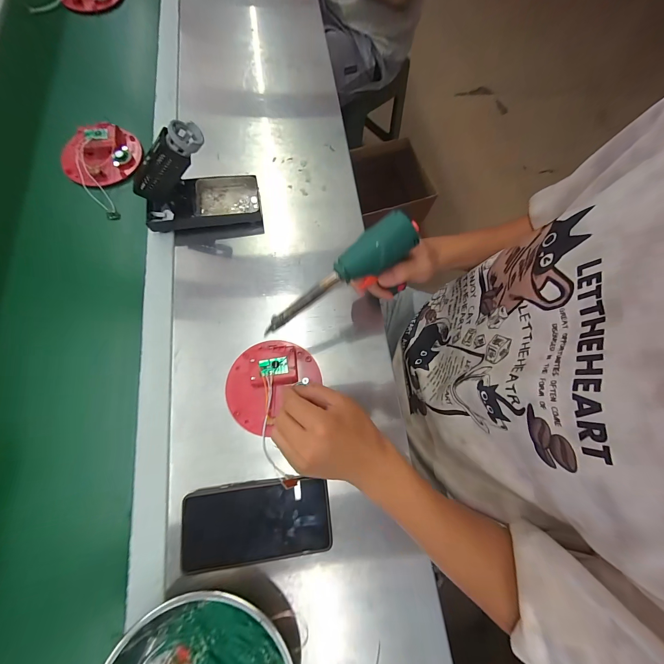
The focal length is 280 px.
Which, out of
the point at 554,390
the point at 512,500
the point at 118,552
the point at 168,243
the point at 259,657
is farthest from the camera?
the point at 118,552

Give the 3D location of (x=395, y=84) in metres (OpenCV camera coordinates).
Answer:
(0.235, -0.909, 1.028)

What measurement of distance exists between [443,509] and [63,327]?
1.387 m

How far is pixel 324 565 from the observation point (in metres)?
0.322

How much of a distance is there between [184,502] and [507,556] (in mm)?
346

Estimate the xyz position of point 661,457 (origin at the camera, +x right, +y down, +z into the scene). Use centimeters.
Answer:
(18.5, 7.0, 15.7)

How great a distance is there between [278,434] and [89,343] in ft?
3.931

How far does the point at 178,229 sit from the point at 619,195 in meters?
0.513

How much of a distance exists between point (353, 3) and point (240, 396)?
3.505 feet

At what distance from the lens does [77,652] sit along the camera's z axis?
64.2cm

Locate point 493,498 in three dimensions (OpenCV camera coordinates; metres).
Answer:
(0.205, 0.211, 0.356)

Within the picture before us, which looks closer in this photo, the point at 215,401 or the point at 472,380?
the point at 472,380

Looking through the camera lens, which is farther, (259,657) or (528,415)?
(259,657)

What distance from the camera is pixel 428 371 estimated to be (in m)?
0.413

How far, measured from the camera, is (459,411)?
0.342 m

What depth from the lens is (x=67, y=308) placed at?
1.095m

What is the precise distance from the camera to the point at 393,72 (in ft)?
3.049

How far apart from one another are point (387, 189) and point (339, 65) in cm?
40.1

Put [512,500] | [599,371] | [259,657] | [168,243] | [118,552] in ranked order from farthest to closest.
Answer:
[118,552] → [168,243] → [512,500] → [259,657] → [599,371]

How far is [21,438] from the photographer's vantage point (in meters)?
0.872

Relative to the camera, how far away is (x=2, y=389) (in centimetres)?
87.5

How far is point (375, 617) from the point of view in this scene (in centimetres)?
30.8

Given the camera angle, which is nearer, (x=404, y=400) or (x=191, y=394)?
(x=191, y=394)
